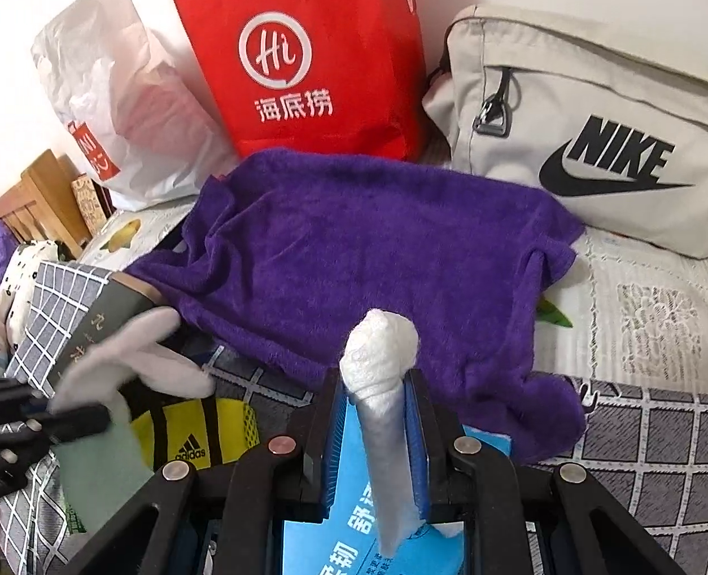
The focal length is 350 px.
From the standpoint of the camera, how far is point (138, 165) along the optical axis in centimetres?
35.8

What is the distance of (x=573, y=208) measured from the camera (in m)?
0.244

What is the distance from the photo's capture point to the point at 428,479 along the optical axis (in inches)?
2.63

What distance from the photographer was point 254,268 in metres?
0.300

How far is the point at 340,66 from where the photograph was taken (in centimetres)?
27.3

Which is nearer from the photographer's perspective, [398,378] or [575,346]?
[398,378]

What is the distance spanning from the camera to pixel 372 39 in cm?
24.4

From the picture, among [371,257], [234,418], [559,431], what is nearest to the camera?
[559,431]

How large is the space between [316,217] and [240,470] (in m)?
0.286

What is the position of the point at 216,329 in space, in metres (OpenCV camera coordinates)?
(-0.094, 0.028, 0.223)

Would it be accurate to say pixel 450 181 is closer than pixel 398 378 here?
No

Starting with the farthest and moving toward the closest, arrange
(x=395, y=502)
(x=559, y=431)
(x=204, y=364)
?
1. (x=204, y=364)
2. (x=559, y=431)
3. (x=395, y=502)

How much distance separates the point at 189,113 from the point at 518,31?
0.380 meters

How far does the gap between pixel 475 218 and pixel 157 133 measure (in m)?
0.374

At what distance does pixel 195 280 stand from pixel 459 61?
30.7 centimetres

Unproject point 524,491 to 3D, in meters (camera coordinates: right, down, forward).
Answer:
(0.038, 0.047, 0.062)

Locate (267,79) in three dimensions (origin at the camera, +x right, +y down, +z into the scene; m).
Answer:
(-0.092, -0.214, 0.306)

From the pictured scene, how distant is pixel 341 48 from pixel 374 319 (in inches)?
10.46

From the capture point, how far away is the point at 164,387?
0.184m

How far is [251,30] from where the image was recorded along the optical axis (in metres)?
0.262

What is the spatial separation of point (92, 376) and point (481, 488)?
196 millimetres

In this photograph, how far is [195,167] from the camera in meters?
0.398
